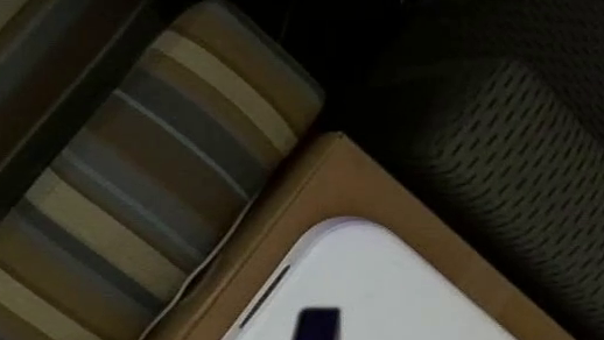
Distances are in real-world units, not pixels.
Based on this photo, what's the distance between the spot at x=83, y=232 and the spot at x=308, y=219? 15.8 cm
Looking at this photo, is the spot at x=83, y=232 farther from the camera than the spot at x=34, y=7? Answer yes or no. No
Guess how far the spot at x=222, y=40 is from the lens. 65.7 cm
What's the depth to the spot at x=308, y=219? 64.5 cm
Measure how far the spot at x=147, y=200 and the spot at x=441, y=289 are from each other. 22.5 cm
